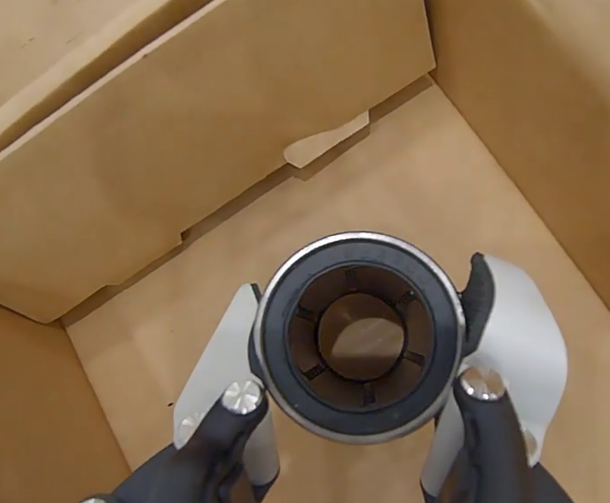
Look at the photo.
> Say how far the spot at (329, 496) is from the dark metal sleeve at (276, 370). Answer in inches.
3.5 inches
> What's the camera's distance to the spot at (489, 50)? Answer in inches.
5.1 inches
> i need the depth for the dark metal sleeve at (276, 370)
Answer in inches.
3.9 inches
